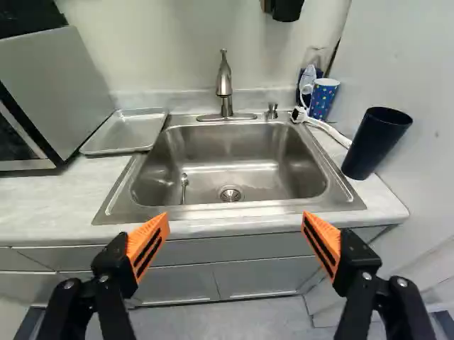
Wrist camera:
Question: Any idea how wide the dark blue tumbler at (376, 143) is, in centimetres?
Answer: 8.2cm.

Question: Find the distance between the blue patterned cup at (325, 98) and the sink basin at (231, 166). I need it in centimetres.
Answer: 45.6cm.

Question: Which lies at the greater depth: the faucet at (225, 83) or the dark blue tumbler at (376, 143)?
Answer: The faucet.

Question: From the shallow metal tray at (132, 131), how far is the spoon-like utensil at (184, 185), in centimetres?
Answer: 28.6cm.

